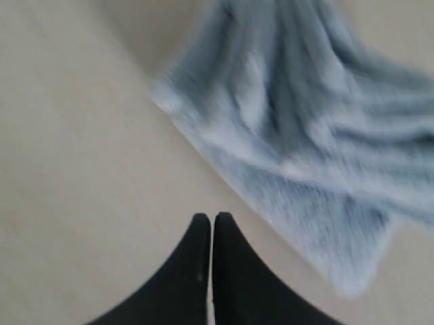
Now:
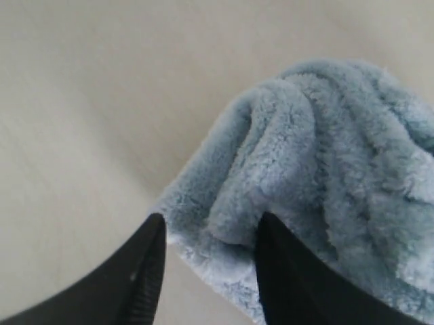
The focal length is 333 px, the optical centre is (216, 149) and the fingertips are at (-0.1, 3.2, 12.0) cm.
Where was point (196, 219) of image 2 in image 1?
[192, 90]
